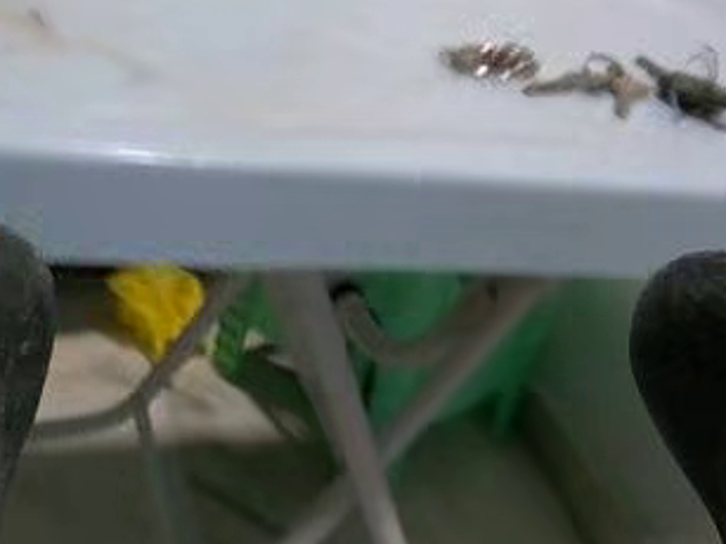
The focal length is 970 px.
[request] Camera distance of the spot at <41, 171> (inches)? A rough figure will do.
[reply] Maybe 11 inches.
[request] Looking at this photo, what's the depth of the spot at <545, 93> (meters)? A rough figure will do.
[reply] That's 0.46 meters.
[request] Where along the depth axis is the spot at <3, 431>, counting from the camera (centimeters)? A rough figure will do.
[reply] Approximately 9 centimeters.
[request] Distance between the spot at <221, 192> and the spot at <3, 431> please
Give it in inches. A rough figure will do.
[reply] Roughly 9 inches.
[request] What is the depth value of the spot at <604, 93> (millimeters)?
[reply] Looks like 479 millimeters.
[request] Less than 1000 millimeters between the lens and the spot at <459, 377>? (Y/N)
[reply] Y
